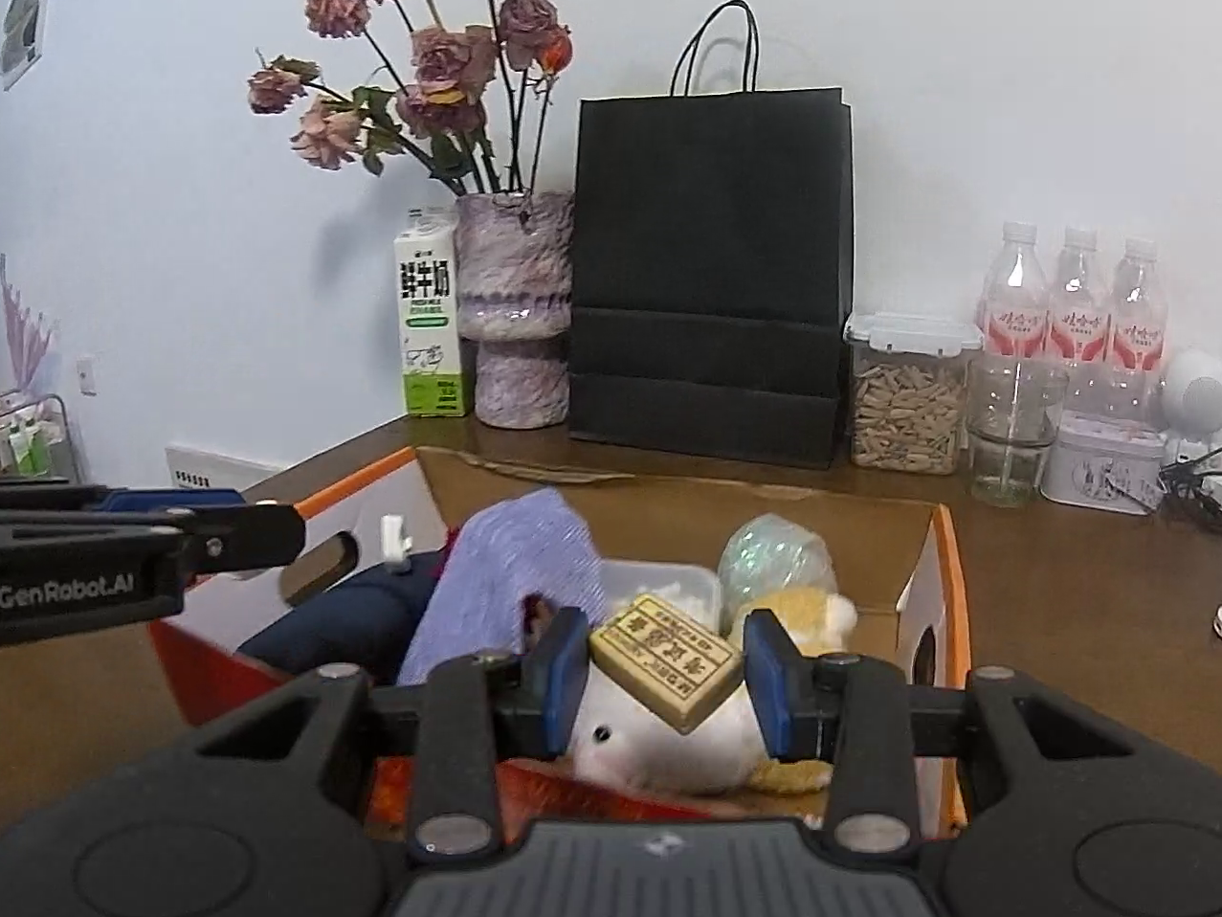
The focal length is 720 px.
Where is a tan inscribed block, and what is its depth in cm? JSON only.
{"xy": [666, 661], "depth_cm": 13.9}
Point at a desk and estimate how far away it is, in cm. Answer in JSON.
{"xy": [1144, 628], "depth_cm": 34.5}
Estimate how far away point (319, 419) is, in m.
0.969
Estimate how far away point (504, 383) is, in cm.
70.3
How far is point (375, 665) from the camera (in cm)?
28.4
